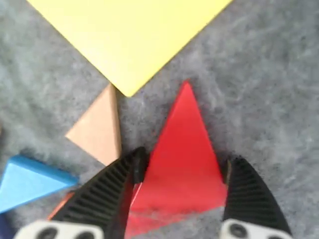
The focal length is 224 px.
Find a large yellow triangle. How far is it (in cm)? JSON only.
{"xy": [130, 35], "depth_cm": 9.2}
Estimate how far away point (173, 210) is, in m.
0.127
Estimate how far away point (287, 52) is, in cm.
10.3
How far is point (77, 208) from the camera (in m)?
0.082
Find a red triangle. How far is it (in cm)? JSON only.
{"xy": [184, 144], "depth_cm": 10.9}
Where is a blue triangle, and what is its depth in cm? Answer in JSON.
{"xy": [27, 181], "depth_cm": 11.2}
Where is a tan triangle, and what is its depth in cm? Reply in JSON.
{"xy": [97, 129], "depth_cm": 10.7}
